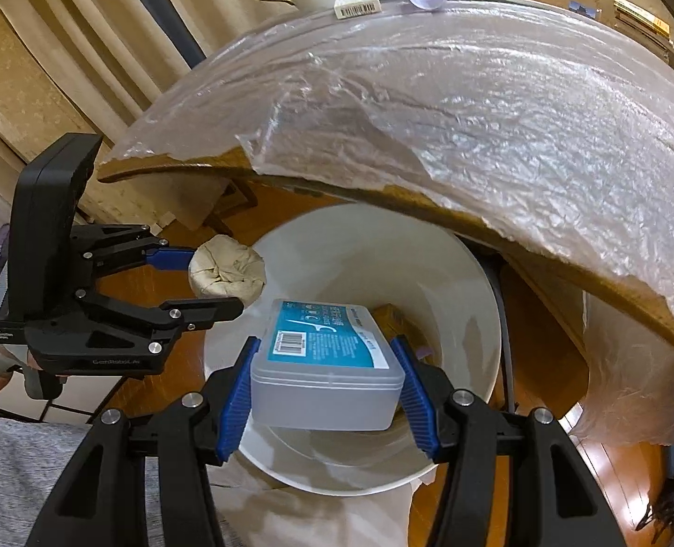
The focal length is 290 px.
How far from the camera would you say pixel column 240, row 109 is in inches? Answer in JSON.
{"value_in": 6.2}
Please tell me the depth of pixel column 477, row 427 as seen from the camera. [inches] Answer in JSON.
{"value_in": 2.5}
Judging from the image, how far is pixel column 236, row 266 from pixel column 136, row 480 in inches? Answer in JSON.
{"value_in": 5.9}
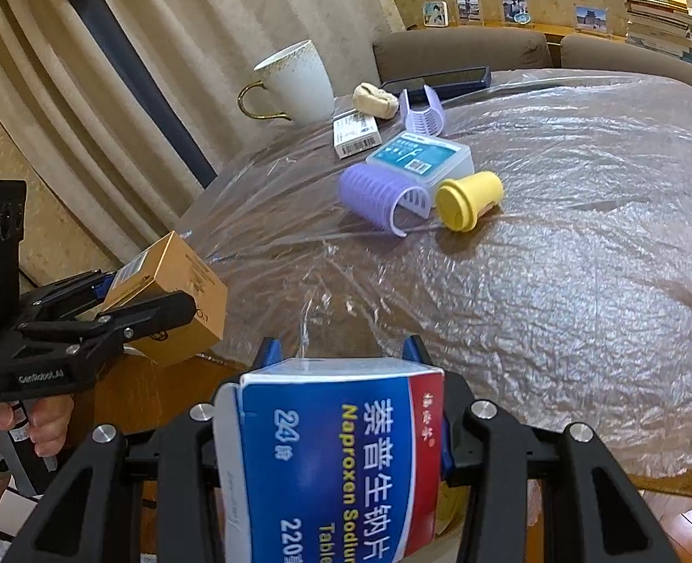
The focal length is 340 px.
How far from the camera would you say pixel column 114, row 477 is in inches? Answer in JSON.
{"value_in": 2.1}
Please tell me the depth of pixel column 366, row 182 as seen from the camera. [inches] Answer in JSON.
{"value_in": 9.7}
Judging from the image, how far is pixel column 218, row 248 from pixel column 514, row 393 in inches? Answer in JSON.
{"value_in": 12.0}
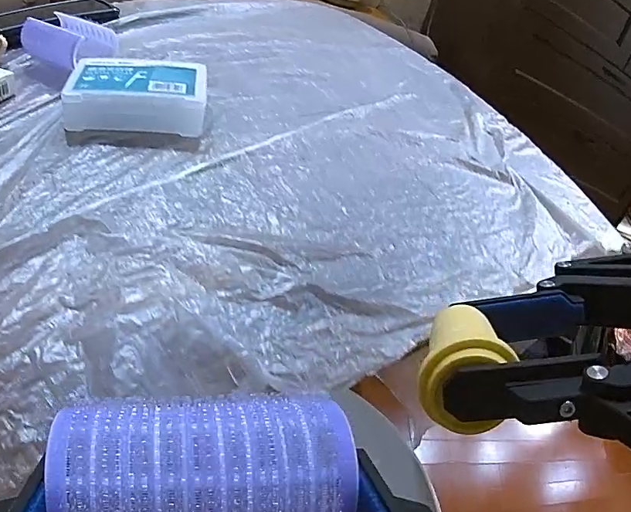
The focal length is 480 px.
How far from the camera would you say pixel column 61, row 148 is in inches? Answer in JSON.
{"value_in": 8.7}
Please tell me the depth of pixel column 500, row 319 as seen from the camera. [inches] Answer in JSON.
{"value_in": 7.3}
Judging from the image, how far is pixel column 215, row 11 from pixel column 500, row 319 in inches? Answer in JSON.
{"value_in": 15.7}
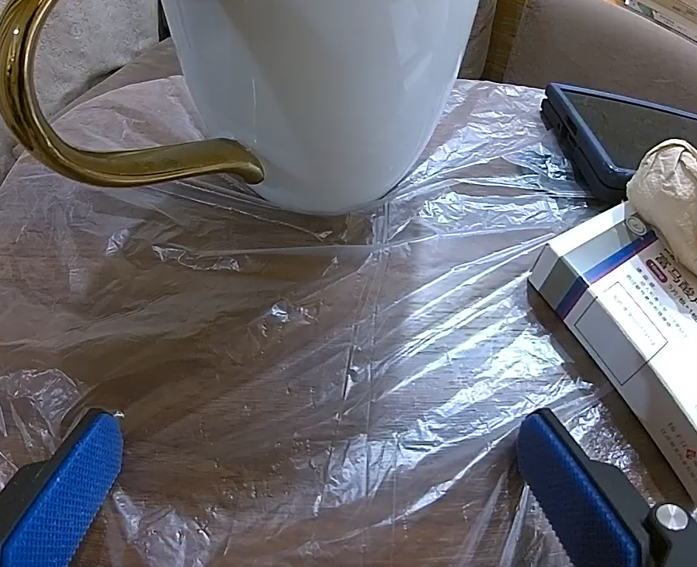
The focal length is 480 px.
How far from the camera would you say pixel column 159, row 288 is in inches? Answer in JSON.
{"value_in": 5.2}
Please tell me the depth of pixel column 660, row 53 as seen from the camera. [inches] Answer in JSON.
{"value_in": 29.0}
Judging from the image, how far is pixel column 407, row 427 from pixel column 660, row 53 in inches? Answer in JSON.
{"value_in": 40.0}
